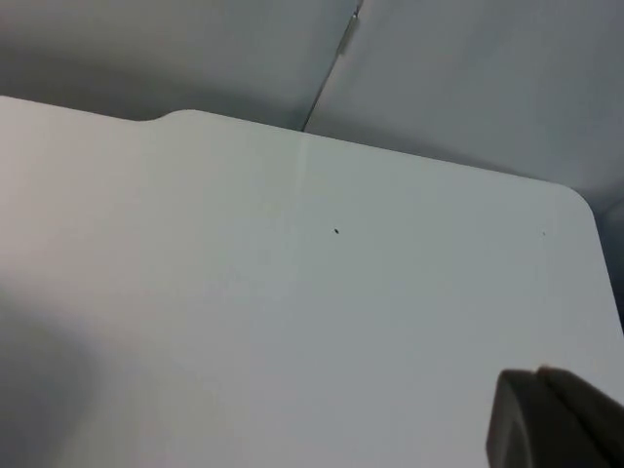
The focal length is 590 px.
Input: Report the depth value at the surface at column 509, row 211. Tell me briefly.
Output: The depth of the surface at column 509, row 211 is 67.3 centimeters.
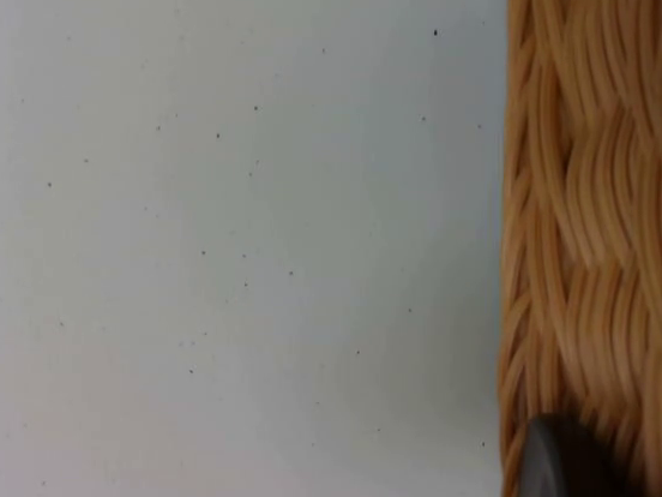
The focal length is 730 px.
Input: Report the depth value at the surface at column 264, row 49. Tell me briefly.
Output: The depth of the surface at column 264, row 49 is 21.5 centimeters.
